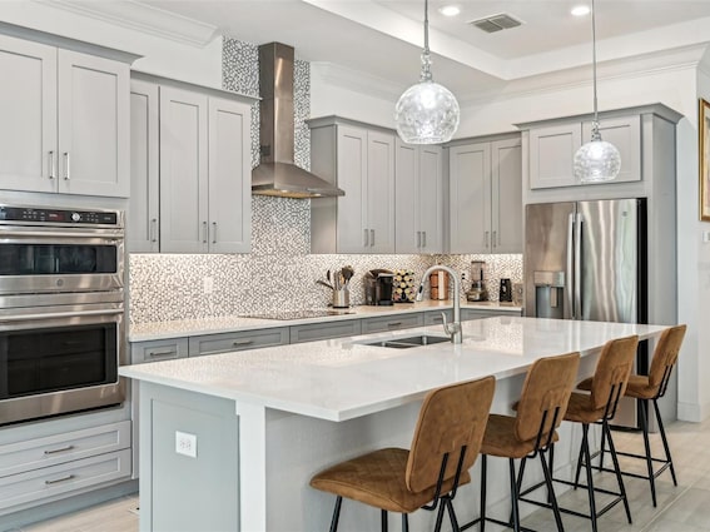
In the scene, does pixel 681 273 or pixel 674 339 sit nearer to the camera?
pixel 674 339

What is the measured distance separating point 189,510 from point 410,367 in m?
0.98

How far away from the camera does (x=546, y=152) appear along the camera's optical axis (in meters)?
5.75

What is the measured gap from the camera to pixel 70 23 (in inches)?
159

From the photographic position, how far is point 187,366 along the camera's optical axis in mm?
2742

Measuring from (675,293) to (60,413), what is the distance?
4597mm

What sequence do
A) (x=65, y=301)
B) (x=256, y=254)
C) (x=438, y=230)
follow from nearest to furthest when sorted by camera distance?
(x=65, y=301)
(x=256, y=254)
(x=438, y=230)

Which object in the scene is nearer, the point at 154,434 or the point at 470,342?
the point at 154,434

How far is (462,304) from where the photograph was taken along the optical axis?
249 inches

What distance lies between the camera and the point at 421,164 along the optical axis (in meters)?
6.49

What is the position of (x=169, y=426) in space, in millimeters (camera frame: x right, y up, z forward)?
(-698, -603, 2591)

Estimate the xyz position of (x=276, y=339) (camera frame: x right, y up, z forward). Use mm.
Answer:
(-529, -495, 4631)

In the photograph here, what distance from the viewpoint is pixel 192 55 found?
4786 millimetres

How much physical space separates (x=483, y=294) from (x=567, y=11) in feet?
8.82

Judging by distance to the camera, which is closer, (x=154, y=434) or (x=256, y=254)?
(x=154, y=434)

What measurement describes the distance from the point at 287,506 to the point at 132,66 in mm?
3076

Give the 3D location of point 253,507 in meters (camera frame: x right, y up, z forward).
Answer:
(-0.33, -0.79, 2.26)

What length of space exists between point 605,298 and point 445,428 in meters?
3.61

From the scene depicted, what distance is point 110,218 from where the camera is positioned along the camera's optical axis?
12.1ft

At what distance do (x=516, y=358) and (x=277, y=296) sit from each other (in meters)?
2.84

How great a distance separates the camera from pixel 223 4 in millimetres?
4370

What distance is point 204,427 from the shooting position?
244 cm

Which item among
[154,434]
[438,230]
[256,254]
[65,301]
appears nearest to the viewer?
[154,434]
